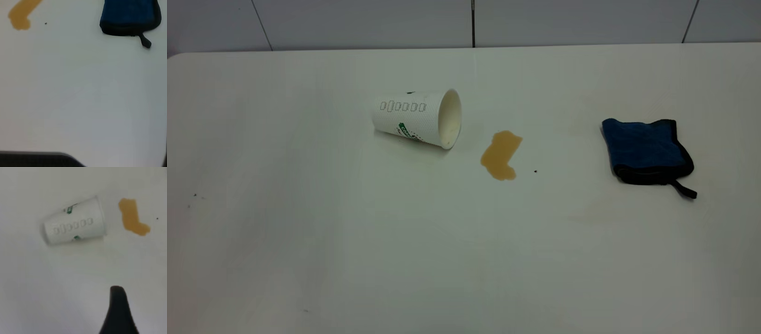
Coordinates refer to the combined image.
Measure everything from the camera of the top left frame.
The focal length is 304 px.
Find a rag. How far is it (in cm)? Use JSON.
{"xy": [129, 9], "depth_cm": 59.2}
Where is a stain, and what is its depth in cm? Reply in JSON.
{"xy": [25, 10], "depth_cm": 61.6}
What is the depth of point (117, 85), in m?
0.52
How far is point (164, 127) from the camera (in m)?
0.47
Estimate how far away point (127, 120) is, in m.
0.48
